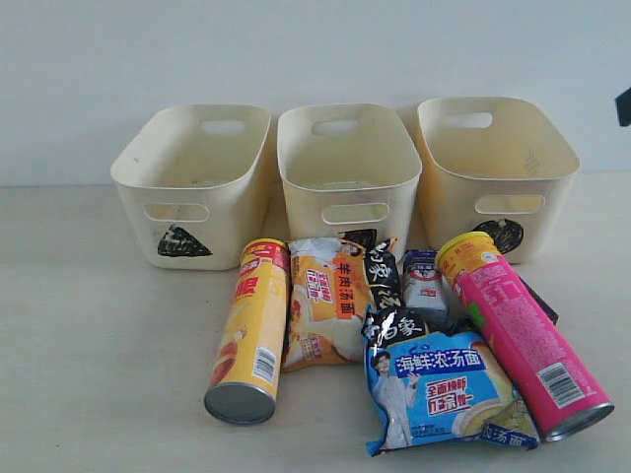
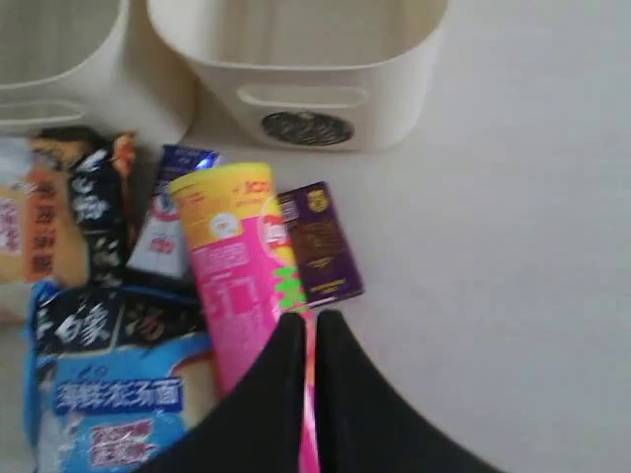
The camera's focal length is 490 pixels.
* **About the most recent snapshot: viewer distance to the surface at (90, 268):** 36.1 cm
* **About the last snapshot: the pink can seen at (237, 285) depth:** 30.0 cm
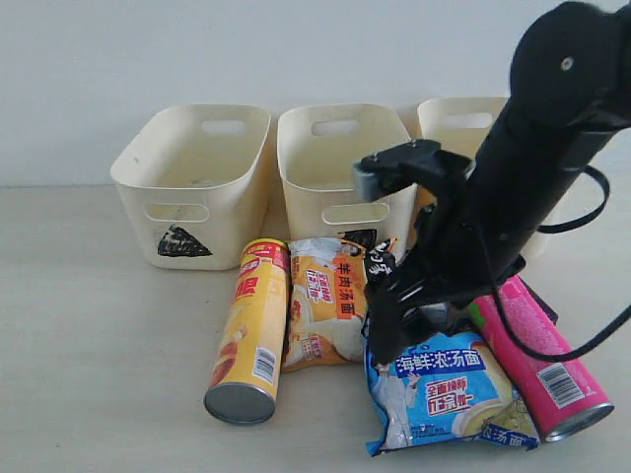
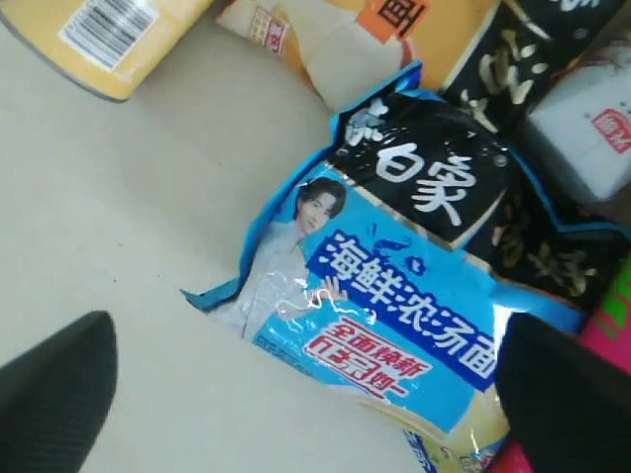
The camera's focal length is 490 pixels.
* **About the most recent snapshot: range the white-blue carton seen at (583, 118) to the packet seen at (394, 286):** 9.9 cm
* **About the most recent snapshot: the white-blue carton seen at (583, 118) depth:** 19.2 cm
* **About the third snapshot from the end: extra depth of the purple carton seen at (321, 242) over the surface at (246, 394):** 27.8 cm
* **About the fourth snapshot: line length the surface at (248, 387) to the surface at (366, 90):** 16.8 cm
